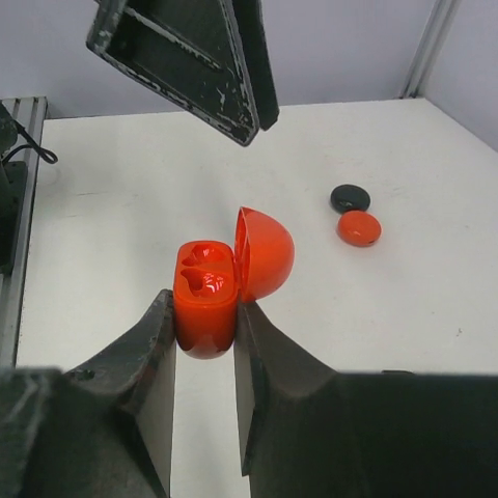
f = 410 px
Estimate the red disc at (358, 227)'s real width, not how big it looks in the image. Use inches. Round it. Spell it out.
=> Two inches
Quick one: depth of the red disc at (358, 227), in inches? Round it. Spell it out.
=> Eighteen inches
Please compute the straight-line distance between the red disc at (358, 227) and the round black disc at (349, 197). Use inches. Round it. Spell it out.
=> Two inches
